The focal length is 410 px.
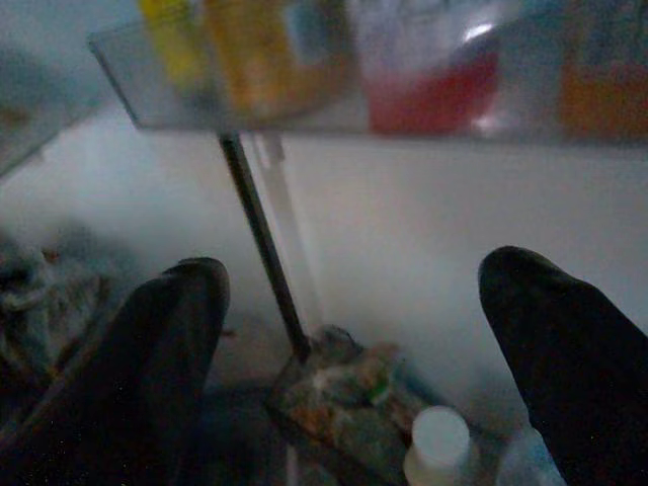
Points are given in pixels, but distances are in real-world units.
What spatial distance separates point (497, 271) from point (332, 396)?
44.4cm

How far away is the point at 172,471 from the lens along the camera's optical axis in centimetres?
6.6

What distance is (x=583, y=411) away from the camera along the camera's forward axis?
64 millimetres

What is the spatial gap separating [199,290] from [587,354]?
6.8 centimetres

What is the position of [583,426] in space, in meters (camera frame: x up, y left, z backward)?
(-0.028, -0.040, -0.064)

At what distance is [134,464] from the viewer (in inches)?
2.39

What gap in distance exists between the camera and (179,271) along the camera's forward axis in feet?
0.276

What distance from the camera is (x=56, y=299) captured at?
404 mm

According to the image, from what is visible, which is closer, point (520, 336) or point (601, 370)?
point (601, 370)

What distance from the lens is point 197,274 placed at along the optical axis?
8.3 cm

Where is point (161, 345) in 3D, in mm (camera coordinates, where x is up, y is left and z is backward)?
(-16, 26, -66)

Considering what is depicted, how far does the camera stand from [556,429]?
73mm

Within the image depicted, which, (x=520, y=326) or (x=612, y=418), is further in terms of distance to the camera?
(x=520, y=326)

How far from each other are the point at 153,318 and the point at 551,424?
0.073 m

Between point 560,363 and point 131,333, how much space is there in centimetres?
7.1

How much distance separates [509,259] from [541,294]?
17 millimetres

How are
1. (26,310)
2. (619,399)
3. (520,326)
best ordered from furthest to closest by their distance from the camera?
(26,310)
(520,326)
(619,399)

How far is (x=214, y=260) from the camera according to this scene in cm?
9.6

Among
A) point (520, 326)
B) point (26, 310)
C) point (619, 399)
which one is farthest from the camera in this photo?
point (26, 310)

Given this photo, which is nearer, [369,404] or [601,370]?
[601,370]

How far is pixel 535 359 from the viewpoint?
0.077 m

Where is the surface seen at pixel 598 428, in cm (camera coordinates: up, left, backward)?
(-2.7, -4.0, -6.1)
